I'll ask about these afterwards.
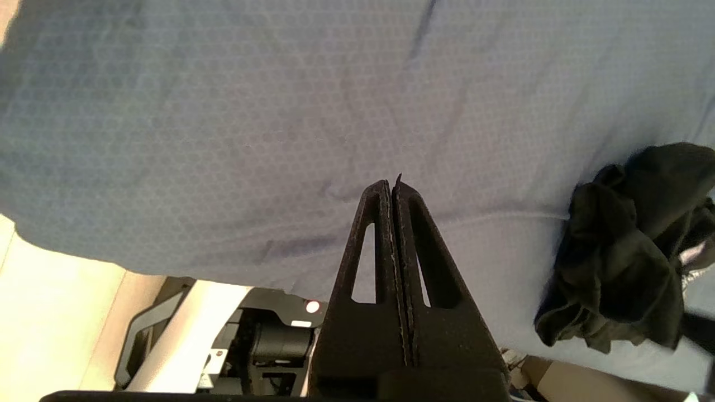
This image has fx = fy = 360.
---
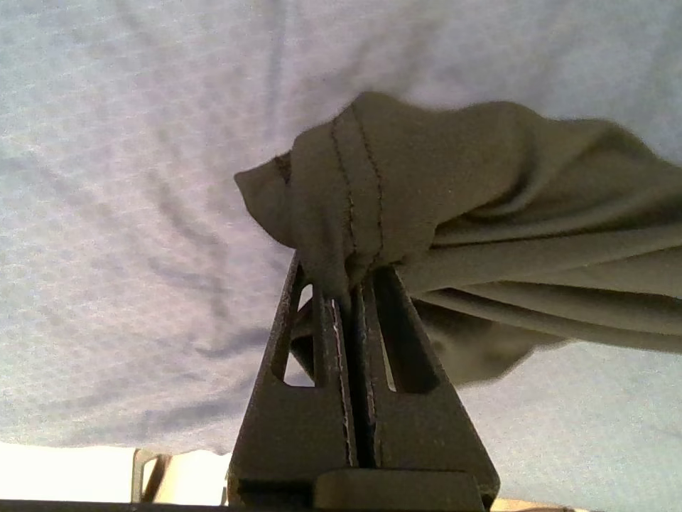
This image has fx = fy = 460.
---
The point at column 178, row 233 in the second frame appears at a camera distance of 21.4 cm.
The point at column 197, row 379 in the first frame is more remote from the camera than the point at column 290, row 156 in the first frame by 39.7 cm.
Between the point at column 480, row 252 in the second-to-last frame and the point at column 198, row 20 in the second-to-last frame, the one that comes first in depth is the point at column 198, row 20 in the second-to-last frame.
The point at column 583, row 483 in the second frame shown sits 35.6 cm from the camera.
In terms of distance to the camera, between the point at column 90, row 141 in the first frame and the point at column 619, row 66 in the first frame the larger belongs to the point at column 619, row 66 in the first frame.
